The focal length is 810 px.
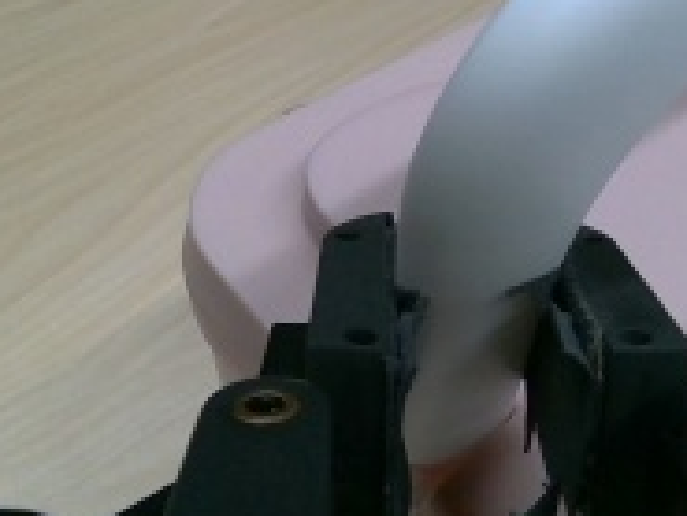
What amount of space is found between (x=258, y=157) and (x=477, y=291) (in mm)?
114

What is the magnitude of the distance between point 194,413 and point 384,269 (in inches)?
8.22

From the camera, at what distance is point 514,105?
3.04 inches

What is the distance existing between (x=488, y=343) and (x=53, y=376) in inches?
9.15

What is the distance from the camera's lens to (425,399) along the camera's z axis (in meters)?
0.102

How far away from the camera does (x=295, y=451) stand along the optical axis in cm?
6.7

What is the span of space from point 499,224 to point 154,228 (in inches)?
10.33

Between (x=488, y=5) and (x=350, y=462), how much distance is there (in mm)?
378

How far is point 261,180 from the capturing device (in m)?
0.191

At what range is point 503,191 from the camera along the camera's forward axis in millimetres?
82

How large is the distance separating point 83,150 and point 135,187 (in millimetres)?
31

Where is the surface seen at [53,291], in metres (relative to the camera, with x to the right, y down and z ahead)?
(-0.109, 0.013, 0.312)

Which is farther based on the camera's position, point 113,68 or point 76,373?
point 113,68

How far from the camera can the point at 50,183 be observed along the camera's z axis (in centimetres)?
33.9

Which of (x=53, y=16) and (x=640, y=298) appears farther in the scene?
(x=53, y=16)

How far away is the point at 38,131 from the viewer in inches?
13.97

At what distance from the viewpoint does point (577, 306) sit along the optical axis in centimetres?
8.6

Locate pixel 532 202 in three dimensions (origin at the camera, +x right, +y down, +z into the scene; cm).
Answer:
(2.0, -0.6, 8.3)

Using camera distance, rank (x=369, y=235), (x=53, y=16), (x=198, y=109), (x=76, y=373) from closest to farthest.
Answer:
(x=369, y=235)
(x=76, y=373)
(x=198, y=109)
(x=53, y=16)

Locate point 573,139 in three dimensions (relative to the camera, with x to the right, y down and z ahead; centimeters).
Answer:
(2.3, -1.2, 7.9)

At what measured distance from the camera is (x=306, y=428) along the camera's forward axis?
6.9cm

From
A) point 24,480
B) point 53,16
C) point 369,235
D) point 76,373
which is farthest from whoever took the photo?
point 53,16

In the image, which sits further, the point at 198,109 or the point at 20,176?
the point at 198,109
